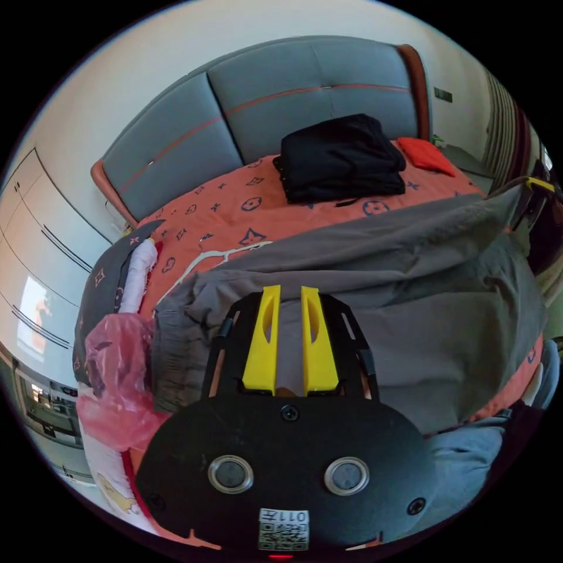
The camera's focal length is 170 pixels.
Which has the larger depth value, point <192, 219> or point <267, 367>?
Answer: Point <192, 219>.
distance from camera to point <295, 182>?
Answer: 380 mm.
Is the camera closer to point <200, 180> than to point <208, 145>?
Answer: No.
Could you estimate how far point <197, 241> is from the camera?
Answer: 504 mm.
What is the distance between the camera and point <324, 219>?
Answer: 383 mm.
